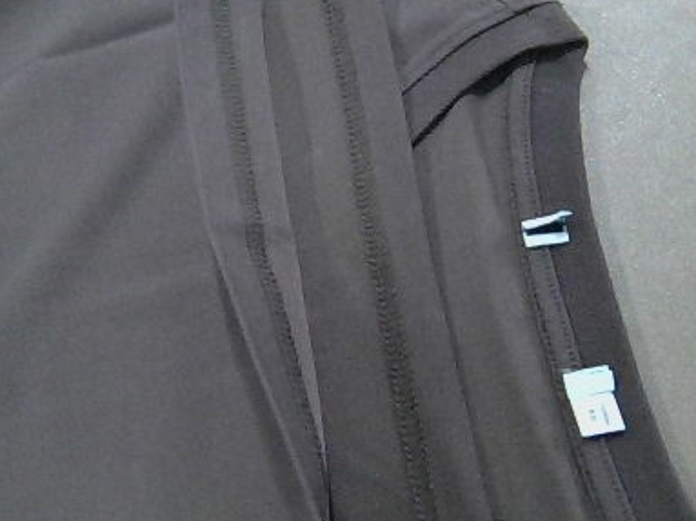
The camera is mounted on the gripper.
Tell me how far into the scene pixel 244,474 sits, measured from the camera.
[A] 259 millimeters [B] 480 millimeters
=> A
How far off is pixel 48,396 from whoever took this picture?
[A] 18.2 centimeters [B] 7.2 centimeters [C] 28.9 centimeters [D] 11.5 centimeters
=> C
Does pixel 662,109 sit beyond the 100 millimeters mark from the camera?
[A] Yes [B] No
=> A
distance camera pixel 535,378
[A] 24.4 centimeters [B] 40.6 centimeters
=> A
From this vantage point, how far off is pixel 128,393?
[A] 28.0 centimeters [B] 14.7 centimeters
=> A
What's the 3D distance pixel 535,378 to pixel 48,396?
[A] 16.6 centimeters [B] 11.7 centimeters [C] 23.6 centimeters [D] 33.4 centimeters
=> A
